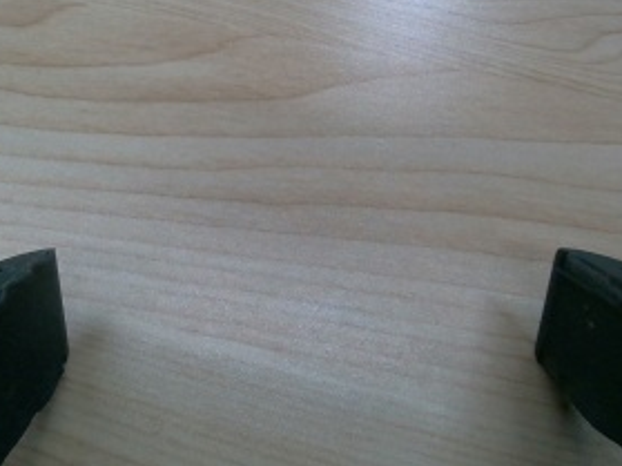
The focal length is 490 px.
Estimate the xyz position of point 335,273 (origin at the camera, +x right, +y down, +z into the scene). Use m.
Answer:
(0.005, 0.009, 0.107)

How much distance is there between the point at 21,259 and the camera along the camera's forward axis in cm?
7.4

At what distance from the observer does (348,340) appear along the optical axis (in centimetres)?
10.0

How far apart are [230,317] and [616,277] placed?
67 mm

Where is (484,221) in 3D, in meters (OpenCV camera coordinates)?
(0.040, -0.003, 0.116)

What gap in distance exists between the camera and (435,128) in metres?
0.128

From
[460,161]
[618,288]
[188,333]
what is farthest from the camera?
[460,161]

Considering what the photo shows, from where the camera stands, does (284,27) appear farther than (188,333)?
Yes

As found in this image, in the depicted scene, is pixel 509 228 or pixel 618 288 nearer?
pixel 618 288

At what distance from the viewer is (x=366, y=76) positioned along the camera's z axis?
5.27 inches

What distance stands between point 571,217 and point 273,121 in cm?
7.5

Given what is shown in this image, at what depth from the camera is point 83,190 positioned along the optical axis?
11.0 cm

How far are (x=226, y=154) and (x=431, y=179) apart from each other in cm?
5.0

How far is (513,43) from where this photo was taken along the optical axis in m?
0.145

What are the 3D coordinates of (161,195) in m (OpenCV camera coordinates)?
(-0.035, -0.009, 0.112)

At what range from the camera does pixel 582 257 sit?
0.085m

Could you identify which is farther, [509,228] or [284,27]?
[284,27]

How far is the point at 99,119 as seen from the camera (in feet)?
0.392

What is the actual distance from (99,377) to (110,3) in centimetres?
11.0

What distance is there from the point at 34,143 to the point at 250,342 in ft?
0.244

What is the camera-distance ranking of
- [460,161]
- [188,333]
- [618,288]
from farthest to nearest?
[460,161]
[188,333]
[618,288]

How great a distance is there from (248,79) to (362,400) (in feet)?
0.283

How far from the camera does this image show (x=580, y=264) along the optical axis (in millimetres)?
83
